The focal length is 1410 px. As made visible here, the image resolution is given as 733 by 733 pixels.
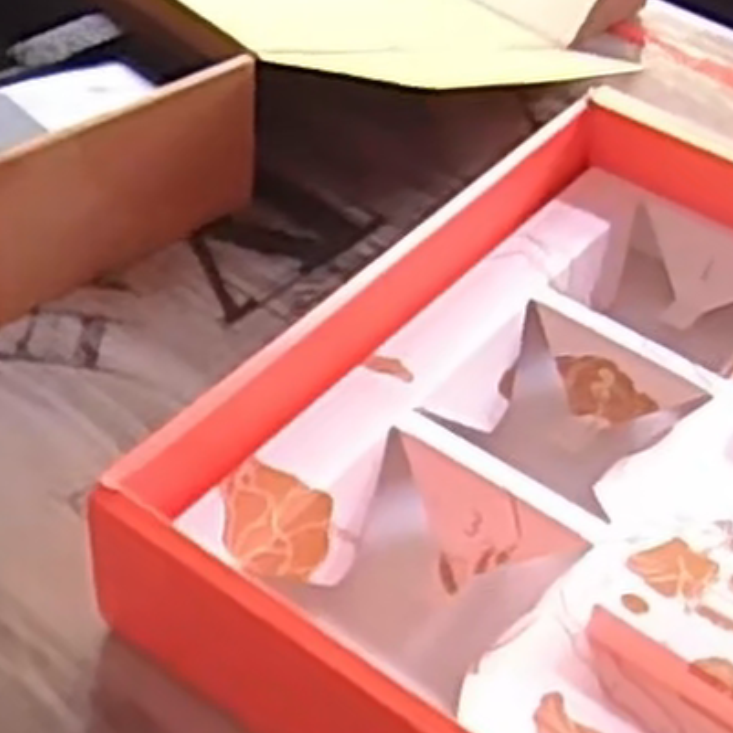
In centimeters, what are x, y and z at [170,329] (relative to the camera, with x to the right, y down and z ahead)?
(-8.5, -1.7, 62.4)

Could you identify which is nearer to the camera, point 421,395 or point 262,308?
point 421,395

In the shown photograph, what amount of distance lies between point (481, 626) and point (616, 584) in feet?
0.21

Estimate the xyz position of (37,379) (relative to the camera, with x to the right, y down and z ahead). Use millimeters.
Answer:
(-136, 4, 599)

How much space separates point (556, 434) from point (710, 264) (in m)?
0.13

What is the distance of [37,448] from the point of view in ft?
1.87

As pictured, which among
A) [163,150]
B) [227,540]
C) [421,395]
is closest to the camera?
[227,540]

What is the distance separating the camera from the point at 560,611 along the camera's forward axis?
476 mm

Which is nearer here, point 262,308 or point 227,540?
point 227,540

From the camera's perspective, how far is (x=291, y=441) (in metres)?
0.52

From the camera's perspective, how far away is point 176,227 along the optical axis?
0.66 metres

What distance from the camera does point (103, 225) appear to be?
2.043ft

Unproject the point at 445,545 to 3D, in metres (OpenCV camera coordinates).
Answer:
(0.029, 0.064, 0.525)

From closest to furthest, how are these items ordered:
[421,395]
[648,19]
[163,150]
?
1. [421,395]
2. [163,150]
3. [648,19]

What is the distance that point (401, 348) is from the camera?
1.863 ft

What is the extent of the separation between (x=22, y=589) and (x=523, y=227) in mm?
262

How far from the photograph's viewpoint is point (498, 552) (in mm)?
515

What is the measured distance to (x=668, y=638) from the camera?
456mm

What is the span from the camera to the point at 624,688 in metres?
0.46

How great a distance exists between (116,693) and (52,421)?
13.1cm

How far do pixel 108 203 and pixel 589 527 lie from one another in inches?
10.10

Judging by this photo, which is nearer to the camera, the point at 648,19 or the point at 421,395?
the point at 421,395

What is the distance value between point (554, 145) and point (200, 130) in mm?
163
